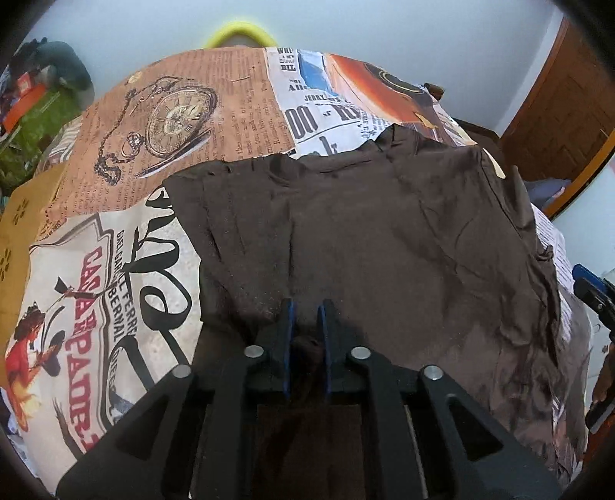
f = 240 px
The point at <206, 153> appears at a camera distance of 250 mm.
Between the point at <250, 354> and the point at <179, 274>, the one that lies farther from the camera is the point at <179, 274>.
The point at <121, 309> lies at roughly 147 mm from the camera.
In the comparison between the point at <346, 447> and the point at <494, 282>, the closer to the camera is the point at <346, 447>.
